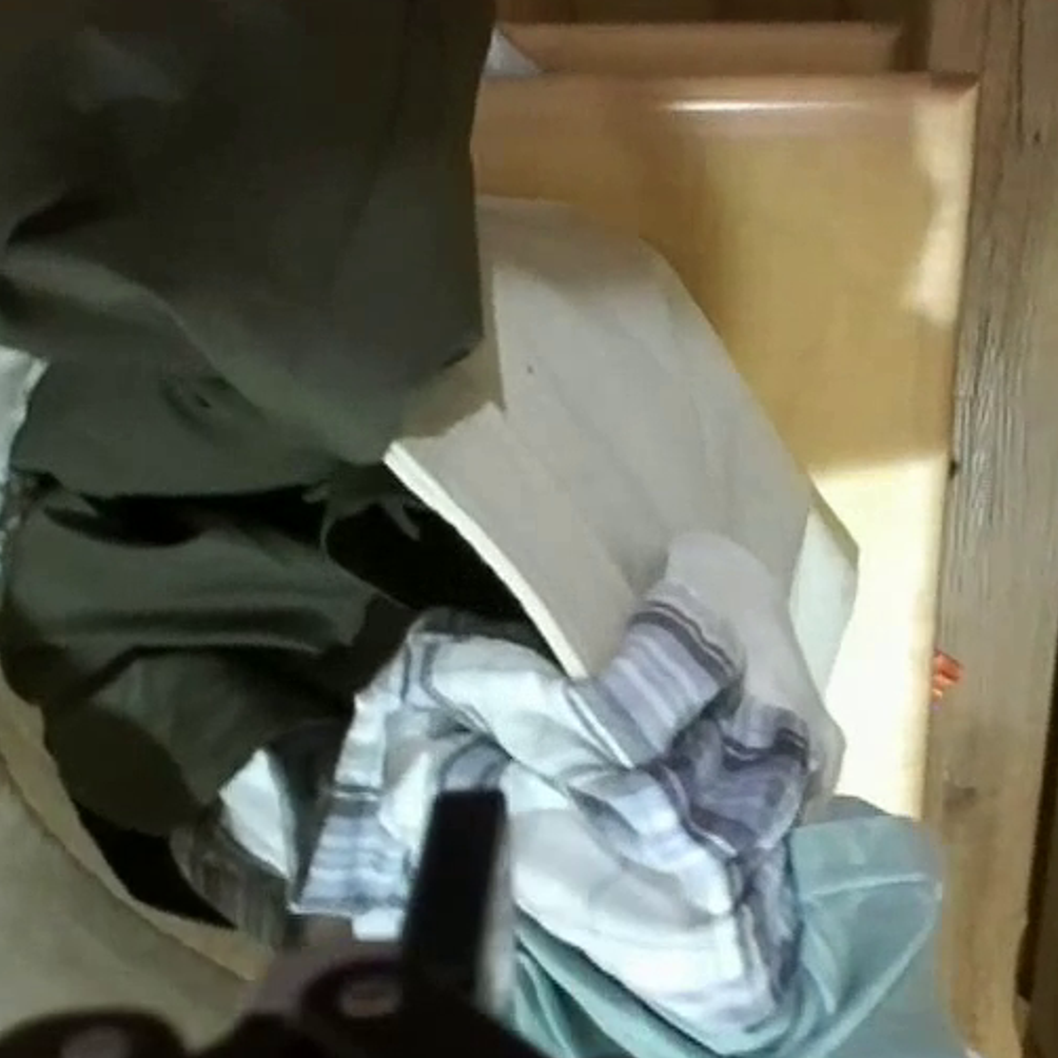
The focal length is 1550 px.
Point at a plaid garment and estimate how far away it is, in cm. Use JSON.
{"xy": [652, 759], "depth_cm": 41.8}
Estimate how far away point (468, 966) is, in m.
0.126
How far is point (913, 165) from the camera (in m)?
0.704
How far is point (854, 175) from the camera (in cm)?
70.7
